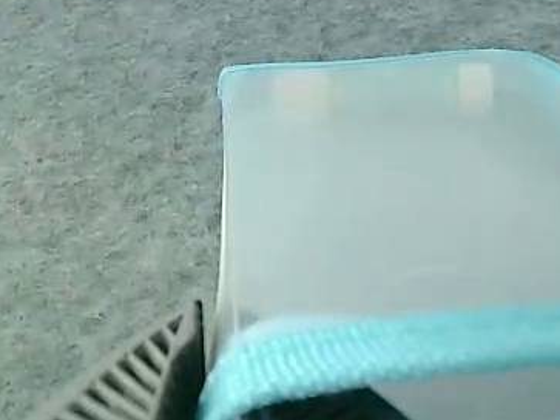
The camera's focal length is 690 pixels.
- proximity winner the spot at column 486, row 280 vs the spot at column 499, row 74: spot at column 486, row 280
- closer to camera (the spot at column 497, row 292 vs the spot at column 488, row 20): spot at column 497, row 292
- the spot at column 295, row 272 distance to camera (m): 0.21
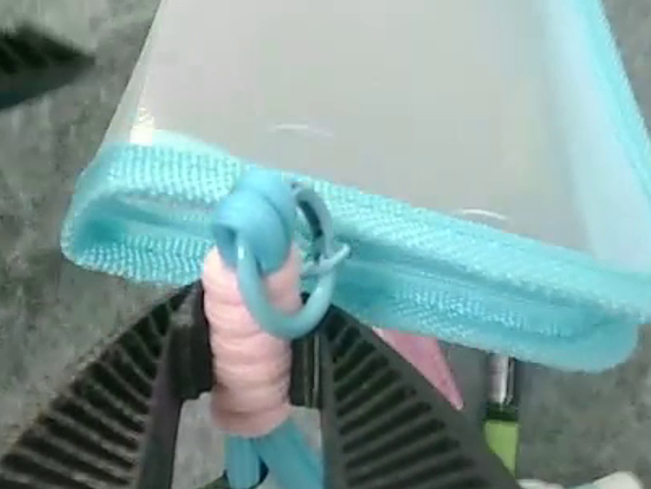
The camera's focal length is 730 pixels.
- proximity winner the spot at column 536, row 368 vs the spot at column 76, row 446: spot at column 76, row 446
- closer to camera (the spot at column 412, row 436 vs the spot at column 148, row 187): spot at column 412, row 436
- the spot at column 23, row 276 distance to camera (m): 0.22
